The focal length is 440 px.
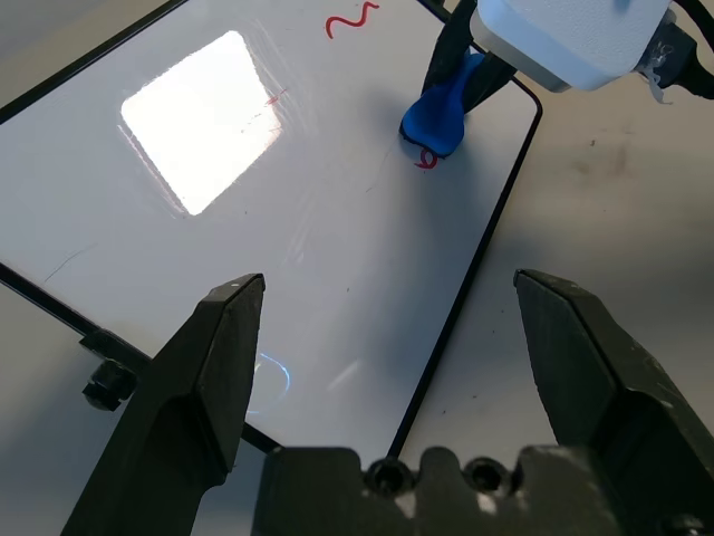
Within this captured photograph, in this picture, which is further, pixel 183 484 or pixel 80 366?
pixel 80 366

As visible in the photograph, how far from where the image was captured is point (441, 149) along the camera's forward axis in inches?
10.21

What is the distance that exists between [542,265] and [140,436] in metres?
0.220

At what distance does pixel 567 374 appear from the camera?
9.1cm

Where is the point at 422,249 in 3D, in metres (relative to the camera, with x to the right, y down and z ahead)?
(0.034, -0.011, 0.234)

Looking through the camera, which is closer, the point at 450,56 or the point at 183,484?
the point at 183,484

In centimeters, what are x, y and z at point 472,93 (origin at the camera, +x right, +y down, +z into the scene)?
(6.7, -10.3, 25.5)

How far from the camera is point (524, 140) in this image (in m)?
0.299

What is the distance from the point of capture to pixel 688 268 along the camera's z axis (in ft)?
0.719

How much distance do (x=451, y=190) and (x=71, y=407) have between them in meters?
0.217

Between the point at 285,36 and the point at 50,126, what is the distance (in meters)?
0.133

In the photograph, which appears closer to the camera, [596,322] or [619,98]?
[596,322]

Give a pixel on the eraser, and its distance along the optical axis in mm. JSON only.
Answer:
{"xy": [438, 115], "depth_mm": 258}

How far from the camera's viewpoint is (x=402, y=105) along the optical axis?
266mm

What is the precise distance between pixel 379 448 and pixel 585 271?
14.0cm

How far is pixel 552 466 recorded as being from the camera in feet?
0.197

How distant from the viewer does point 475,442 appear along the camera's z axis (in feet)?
0.609

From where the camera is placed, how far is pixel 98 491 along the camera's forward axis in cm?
6.2
